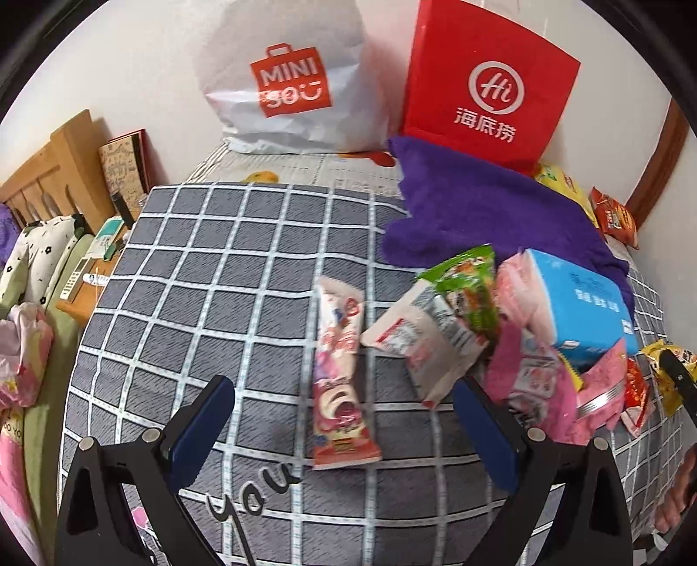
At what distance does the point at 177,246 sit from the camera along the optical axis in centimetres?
21.7

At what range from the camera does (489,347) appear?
175 millimetres

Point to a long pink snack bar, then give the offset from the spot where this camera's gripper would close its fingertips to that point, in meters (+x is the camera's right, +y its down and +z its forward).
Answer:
[340,370], offset (-0.002, 0.004, 0.021)

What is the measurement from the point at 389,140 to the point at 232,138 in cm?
22.8

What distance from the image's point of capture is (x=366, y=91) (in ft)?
0.843

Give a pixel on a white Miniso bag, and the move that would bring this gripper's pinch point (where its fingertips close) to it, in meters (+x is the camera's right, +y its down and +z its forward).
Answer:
[287,82], offset (-0.069, -0.301, 0.106)

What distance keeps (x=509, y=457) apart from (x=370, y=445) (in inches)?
3.48

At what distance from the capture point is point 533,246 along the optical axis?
0.867 ft

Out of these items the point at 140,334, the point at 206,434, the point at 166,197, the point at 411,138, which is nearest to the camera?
the point at 206,434

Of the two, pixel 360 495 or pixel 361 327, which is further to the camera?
pixel 361 327

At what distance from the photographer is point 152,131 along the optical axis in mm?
403

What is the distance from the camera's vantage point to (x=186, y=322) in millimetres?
177

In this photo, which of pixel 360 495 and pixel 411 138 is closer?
pixel 360 495

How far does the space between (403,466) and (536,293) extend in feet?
0.504

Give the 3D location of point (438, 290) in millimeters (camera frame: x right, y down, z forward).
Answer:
(69, -9, 186)

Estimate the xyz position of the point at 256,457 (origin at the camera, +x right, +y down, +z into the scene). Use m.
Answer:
(-0.052, 0.091, 0.133)

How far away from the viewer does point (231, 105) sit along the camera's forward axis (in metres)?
0.259

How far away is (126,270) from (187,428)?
0.710 feet

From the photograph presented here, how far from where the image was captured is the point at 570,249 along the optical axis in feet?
0.905
